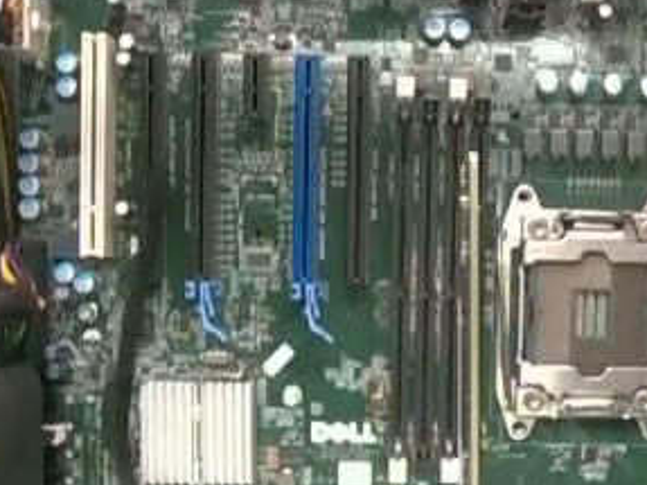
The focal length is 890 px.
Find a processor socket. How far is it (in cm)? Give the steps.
Pixel: (589, 278)
Edges: (588, 417), (592, 210)
Size in the image = sqrt((592 - 588)**2 + (417 - 210)**2) = 207 px
Real size ~ 8.5 cm
Distance from the camera = focal length * real size / size in the image = 890 * 8.5 / 207 = 36.5 cm
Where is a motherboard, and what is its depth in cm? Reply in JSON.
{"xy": [424, 364], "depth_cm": 36.3}
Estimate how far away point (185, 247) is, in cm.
36.0
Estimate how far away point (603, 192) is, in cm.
36.4
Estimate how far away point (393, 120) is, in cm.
35.9
